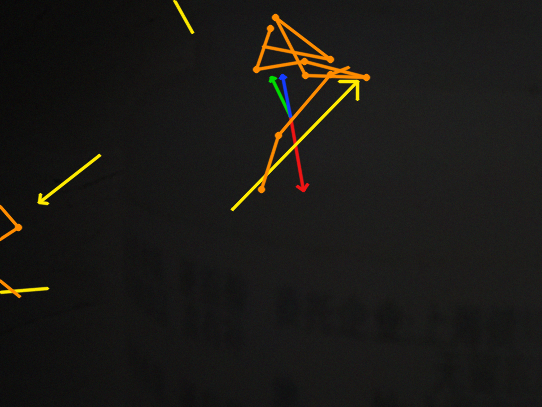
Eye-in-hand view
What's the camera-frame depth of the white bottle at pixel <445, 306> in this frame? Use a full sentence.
The white bottle at pixel <445, 306> is at a depth of 4.8 centimeters.
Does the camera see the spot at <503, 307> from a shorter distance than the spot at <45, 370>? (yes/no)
yes
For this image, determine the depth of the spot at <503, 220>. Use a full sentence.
Looking through the camera, the spot at <503, 220> is about 4.7 centimeters away.
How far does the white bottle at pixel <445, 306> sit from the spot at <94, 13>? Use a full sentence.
The distance from the spot at <94, 13> to the white bottle at pixel <445, 306> is 7.1 centimeters.
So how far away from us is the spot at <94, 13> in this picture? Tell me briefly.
The depth of the spot at <94, 13> is 10.3 centimeters.
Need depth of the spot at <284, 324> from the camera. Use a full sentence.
The camera is separated from the spot at <284, 324> by 5.2 centimeters.
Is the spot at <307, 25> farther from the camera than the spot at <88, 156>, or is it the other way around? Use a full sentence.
Of the spot at <307, 25> and the spot at <88, 156>, the one sitting further away is the spot at <88, 156>.
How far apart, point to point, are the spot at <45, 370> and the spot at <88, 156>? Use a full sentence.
The actual distance between the spot at <45, 370> and the spot at <88, 156> is close to 4.7 centimeters.
